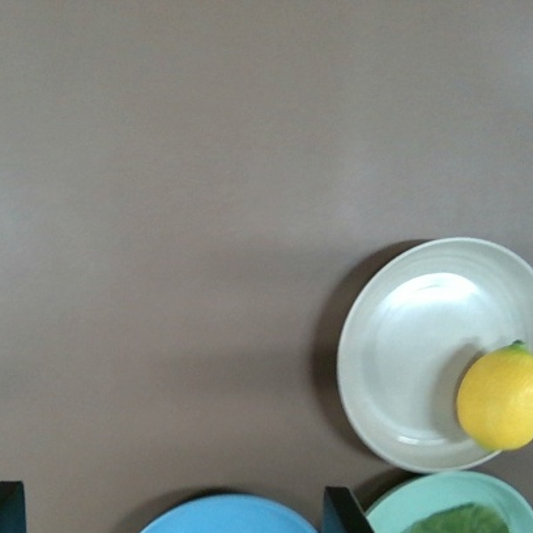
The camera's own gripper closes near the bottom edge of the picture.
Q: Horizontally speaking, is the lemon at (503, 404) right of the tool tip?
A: yes
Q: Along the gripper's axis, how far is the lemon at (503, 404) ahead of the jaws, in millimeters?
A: 225 mm
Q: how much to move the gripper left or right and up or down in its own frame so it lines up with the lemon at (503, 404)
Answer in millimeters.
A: right 240 mm, down 24 mm
